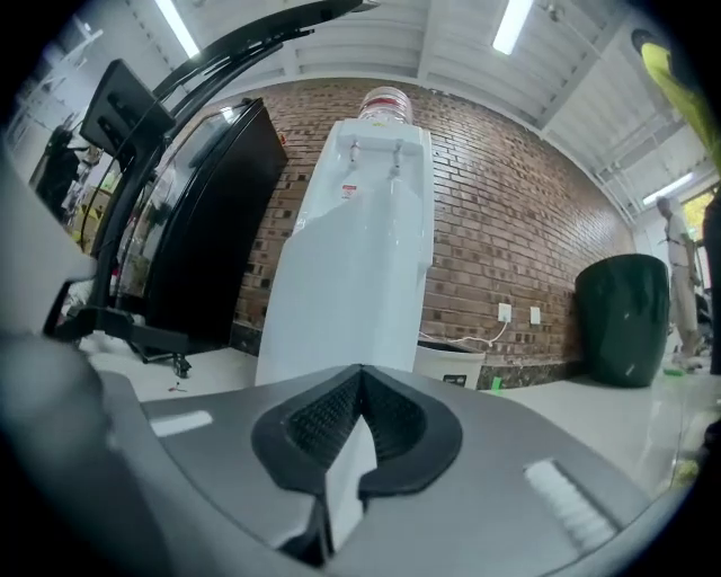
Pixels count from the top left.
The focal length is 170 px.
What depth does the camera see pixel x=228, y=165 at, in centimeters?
Seen from the camera, pixel x=228, y=165 lies at a depth of 43.8 cm.
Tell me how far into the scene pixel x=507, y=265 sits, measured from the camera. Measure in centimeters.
The distance from the camera to pixel x=507, y=265 is 73.3 cm.
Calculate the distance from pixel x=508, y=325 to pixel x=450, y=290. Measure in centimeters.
The distance from pixel x=508, y=325 to pixel x=450, y=290 is 38.5 cm.
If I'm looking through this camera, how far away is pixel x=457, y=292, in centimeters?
The range from the camera to pixel x=457, y=292 is 70.9 cm.
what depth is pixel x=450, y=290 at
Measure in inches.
From the lens, pixel x=450, y=290 is about 28.0 in away.
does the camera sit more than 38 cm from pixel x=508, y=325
yes
